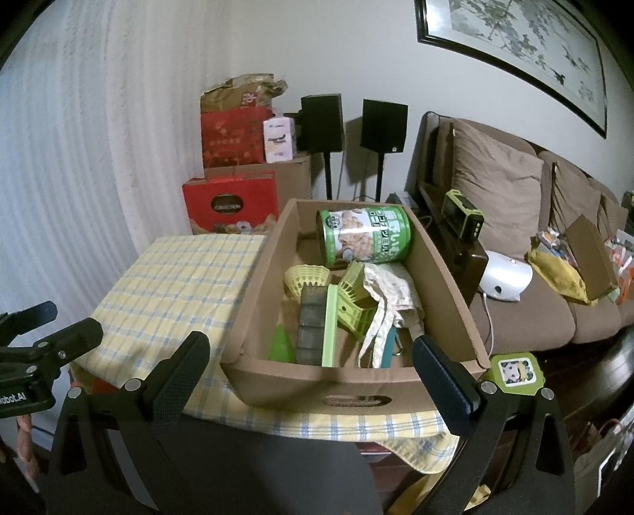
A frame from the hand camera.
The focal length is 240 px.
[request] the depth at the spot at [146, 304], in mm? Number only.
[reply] 360
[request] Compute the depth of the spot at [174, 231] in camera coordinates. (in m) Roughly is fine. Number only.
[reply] 0.66
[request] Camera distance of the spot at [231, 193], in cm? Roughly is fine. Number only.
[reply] 75
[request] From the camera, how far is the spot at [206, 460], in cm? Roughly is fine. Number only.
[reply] 17
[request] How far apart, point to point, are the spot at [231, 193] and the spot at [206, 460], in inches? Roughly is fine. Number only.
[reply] 29
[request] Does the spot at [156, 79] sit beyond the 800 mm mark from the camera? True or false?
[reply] false
